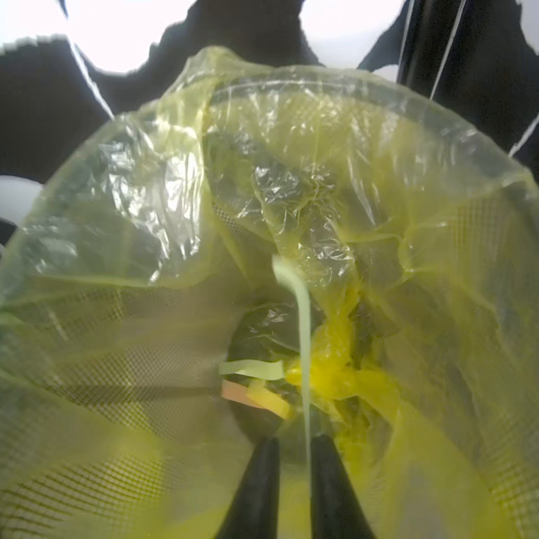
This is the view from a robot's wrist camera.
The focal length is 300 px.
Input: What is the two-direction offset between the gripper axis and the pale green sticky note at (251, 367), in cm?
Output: Left 4.5 centimetres and down 14.7 centimetres.
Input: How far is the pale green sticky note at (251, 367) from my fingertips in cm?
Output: 24.8 centimetres.
